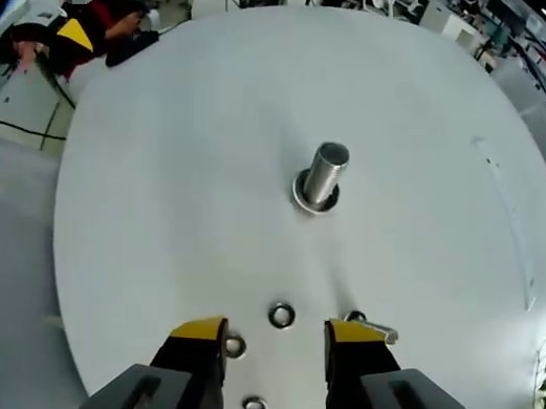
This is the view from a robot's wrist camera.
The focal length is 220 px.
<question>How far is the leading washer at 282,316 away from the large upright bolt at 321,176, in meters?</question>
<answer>0.099 meters.</answer>
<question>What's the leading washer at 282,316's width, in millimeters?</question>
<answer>20 millimeters.</answer>
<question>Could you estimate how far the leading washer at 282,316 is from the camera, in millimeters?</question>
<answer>151 millimeters.</answer>
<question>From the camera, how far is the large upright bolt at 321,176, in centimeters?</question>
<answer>12.4 centimeters.</answer>
